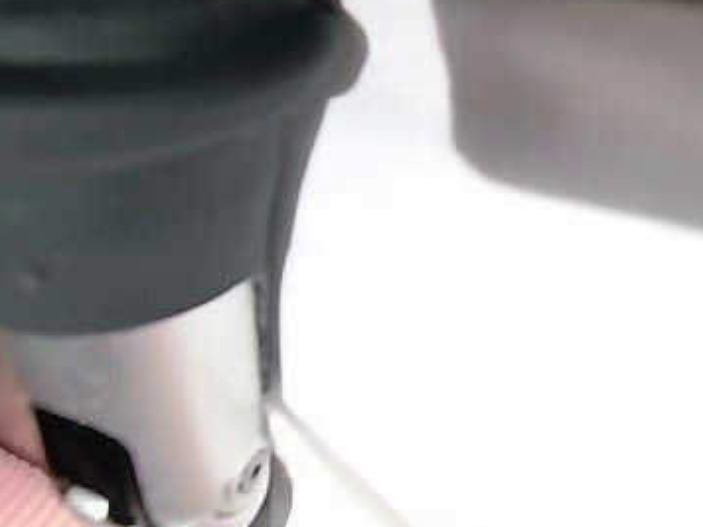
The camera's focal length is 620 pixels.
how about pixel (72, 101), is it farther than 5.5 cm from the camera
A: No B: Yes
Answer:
B
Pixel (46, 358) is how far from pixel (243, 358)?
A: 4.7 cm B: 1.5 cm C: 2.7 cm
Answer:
C
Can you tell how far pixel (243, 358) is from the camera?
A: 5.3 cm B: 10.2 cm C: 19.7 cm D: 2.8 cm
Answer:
B
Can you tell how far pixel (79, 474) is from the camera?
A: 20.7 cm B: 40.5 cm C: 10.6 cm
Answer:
C
